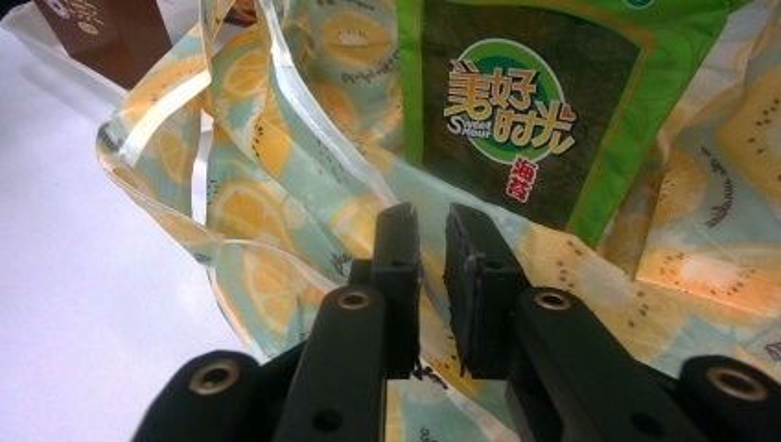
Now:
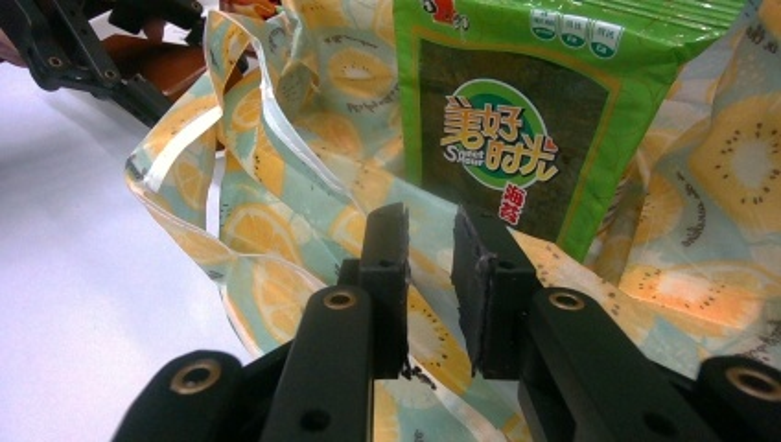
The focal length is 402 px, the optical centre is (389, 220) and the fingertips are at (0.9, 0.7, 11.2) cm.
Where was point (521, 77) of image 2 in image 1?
[536, 36]
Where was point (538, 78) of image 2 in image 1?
[557, 35]
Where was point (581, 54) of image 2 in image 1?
[609, 4]
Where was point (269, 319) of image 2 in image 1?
[262, 307]
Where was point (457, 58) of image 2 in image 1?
[464, 16]
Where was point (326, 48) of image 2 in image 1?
[319, 11]
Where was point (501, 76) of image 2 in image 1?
[514, 35]
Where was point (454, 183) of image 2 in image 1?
[457, 157]
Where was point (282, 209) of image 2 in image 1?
[275, 188]
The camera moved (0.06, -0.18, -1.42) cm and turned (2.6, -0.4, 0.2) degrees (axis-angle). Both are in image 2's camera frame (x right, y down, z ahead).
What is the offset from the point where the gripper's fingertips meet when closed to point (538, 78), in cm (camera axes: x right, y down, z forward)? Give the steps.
In image 1: (557, 35)
Lens distortion: small
With the camera's turn undone = (557, 35) rotated by (-2.6, 0.4, -0.2) degrees = (556, 56)
Parallax in y = 56 − 78 = -22 px
Pixels from centre = 56 − 220 = -164 px
Depth = (focal length × move down − pixels from centre × move ahead) / parallax = (402 × (-0.18) − (-164) × (-1.42)) / (-22) = (-72.36 − 232.88) / (-22) = -305.24 / (-22) = 13.9 cm
Right of the camera = (x − centre x) × depth / focal length = (538 − 389) × 13.9 / 402 = 5.2 cm
Down from the camera = (y − centre y) × depth / focal length = (78 − 220) × 13.9 / 402 = -4.9 cm
From the fingertips = (right, down, depth) − fingertips = (5.2, -4.9, 13.9) − (0.9, 0.7, 11.2) = (4.3, -5.6, 2.7) cm
Between the fingers? no
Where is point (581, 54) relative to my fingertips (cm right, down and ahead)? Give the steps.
In image 1: (609, 4)
Lens distortion: small
With the camera's turn undone = (609, 4) rotated by (-2.6, 0.4, -0.2) degrees = (607, 25)
Parallax in y = 25 − 54 = -29 px
Pixels from centre = 25 − 220 = -195 px
Depth = (focal length × move down − pixels from centre × move ahead) / parallax = (402 × (-0.18) − (-195) × (-1.42)) / (-29) = (-72.36 − 276.9) / (-29) = -349.26 / (-29) = 12.0 cm
Right of the camera = (x − centre x) × depth / focal length = (581 − 389) × 12.0 / 402 = 5.7 cm
Down from the camera = (y − centre y) × depth / focal length = (54 − 220) × 12.0 / 402 = -5.0 cm
From the fingertips = (right, down, depth) − fingertips = (5.7, -5.0, 12.0) − (0.9, 0.7, 11.2) = (4.8, -5.7, 0.8) cm
Between the fingers? no
